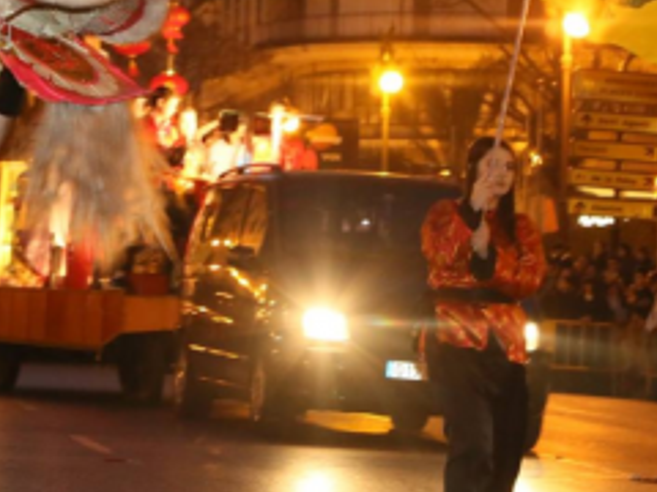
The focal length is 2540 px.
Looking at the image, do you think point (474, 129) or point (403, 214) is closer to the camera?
point (403, 214)

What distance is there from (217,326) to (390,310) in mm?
1849

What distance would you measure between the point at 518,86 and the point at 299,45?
18755 mm

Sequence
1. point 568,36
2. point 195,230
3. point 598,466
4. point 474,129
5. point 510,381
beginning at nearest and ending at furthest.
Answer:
point 510,381, point 598,466, point 195,230, point 568,36, point 474,129

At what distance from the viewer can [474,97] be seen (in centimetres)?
6941

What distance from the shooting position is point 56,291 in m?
22.6

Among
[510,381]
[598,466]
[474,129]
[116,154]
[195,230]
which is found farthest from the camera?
[474,129]

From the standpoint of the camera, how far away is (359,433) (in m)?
19.6

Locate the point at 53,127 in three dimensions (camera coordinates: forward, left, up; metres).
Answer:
(7.23, 0.79, 0.34)

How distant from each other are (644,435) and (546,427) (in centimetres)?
90

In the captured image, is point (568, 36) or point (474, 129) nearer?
point (568, 36)

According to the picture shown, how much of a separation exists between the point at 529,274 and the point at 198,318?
9.24 metres

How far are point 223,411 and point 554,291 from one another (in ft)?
44.8

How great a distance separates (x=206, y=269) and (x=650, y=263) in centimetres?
1865

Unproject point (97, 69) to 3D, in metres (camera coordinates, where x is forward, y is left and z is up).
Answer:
(7.05, 0.64, 0.49)

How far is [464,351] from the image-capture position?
10707 millimetres

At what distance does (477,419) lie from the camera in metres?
10.7

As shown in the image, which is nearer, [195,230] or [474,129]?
[195,230]

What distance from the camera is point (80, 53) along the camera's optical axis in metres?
7.03

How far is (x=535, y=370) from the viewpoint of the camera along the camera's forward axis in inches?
695

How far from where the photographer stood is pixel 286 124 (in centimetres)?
3438

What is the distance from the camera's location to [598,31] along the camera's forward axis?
11967mm

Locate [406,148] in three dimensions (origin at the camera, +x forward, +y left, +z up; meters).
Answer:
(73.01, -2.24, 2.79)
